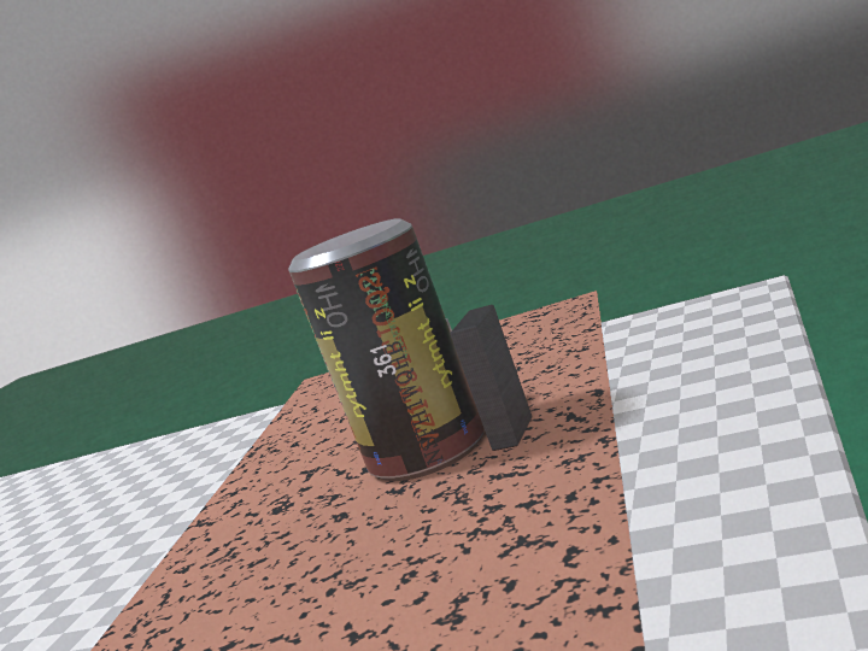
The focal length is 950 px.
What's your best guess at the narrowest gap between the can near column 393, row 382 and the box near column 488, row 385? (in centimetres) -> 0.8 centimetres
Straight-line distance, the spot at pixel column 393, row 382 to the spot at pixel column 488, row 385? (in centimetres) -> 4.7 centimetres
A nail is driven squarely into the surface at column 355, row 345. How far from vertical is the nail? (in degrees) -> 90 deg
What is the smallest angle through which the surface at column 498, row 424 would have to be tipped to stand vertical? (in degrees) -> 0 deg
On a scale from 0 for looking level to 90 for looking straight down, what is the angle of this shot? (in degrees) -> 13 deg
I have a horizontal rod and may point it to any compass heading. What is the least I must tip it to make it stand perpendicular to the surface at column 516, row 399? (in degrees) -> 0 deg
